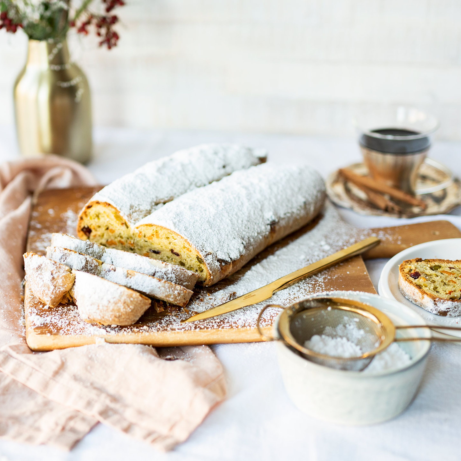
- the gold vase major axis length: 12.0 cm
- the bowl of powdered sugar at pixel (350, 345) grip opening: 9.2 cm
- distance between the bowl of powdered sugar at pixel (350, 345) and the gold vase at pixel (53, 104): 44.0 cm
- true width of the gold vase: 7.8 cm
